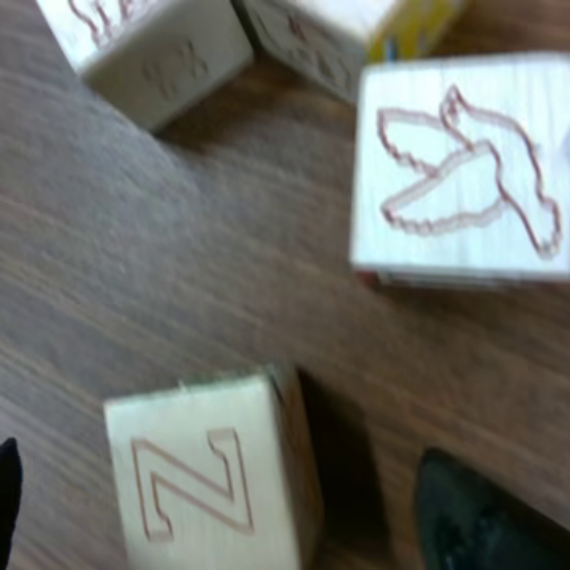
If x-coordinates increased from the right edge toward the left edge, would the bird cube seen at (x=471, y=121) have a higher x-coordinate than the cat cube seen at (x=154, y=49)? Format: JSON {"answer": "no"}
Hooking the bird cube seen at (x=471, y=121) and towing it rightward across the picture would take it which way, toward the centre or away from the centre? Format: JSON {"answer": "away from the centre"}
